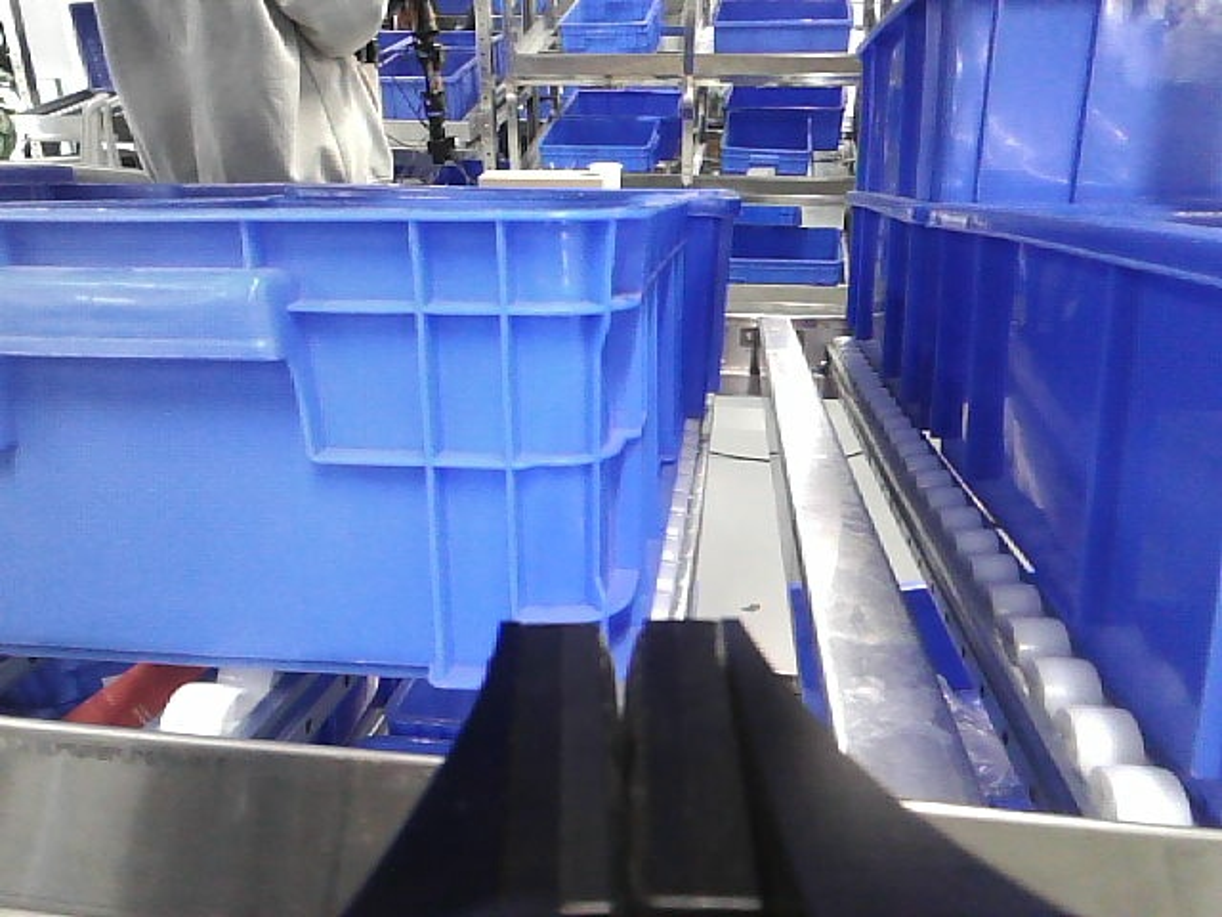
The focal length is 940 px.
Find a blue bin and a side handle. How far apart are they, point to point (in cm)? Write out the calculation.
Blue bin: pixel (346, 423), depth ≈ 30.2 cm
Side handle: pixel (144, 316), depth ≈ 28.6 cm
Gap in the image plane ≈ 6.5 cm
Depth gap = 30.2 - 28.6 = 1.6 cm
Distance = √(gap in the image plane² + depth gap²) = √(6.5² + 1.6²) = 6.7 cm
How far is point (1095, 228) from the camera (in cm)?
33.8
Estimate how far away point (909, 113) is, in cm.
76.4
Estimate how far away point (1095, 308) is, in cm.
37.1
